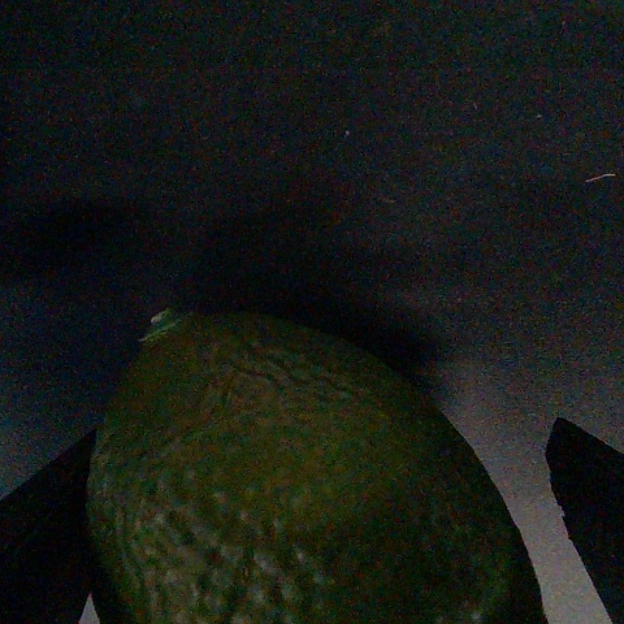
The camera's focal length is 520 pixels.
- end effector tip to the avocado @ (294, 521) distance: 4 cm.
